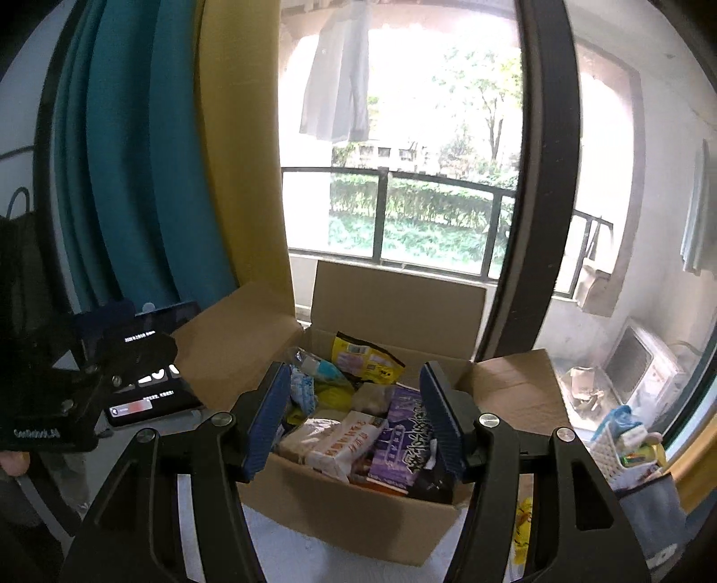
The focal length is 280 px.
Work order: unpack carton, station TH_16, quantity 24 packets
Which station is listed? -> TH_16
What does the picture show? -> A gripper's dark jaws are in front of an open cardboard box filled with packets, near a window with curtains.
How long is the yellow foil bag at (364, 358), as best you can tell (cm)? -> 11
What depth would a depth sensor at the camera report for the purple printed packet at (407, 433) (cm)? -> 31
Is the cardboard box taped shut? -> No, it's open
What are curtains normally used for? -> Covering windows and blocking light
